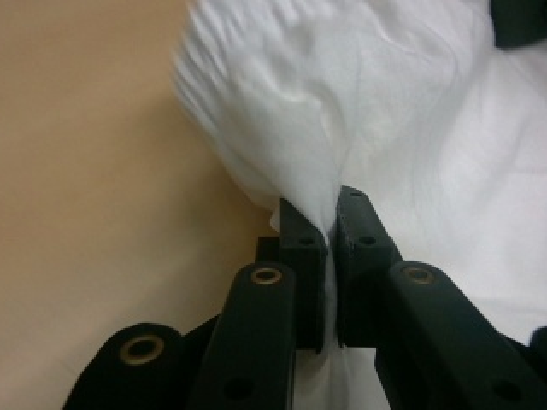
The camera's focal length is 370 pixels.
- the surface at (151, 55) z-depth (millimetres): 211
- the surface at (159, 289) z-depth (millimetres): 149
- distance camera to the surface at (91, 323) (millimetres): 141
